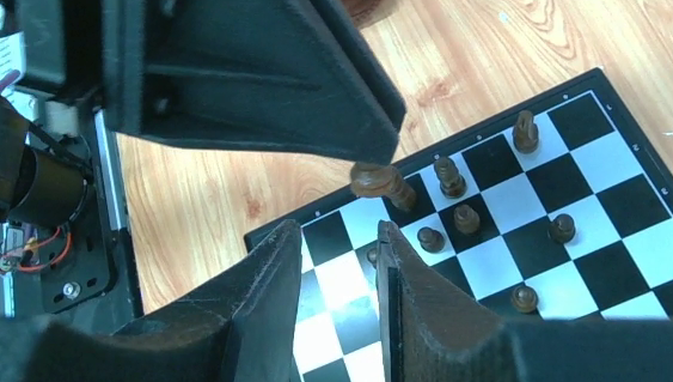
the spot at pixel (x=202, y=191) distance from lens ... 17.3 in
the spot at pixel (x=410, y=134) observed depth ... 15.2 in
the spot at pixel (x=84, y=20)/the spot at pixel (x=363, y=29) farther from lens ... the spot at pixel (x=363, y=29)
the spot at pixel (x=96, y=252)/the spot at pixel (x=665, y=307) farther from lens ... the spot at pixel (x=96, y=252)
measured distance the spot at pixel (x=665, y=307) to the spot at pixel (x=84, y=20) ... 12.4 in
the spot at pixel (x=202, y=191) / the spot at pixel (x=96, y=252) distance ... 4.1 in
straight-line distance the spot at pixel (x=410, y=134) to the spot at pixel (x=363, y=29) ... 4.2 in
